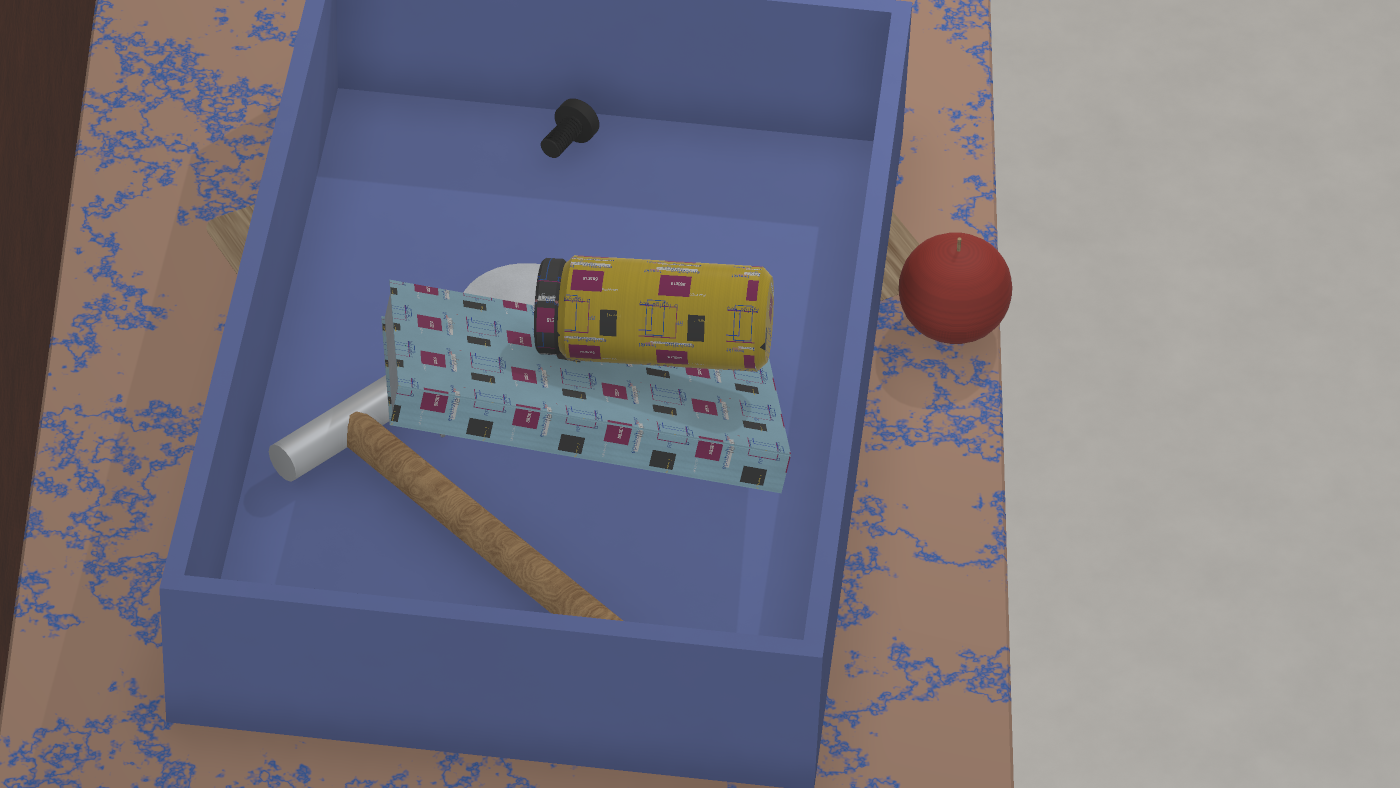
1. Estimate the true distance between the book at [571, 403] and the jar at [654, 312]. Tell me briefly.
Estimated: 0.08 m.
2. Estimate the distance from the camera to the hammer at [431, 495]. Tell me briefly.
Estimated at 3.72 m.
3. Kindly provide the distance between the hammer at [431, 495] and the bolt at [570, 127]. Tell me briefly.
About 0.36 m apart.
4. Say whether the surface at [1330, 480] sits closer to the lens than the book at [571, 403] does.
No
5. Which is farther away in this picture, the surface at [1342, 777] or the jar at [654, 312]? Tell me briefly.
The surface at [1342, 777] is further away.
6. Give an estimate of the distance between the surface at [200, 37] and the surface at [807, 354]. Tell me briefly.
roughly 0.51 m
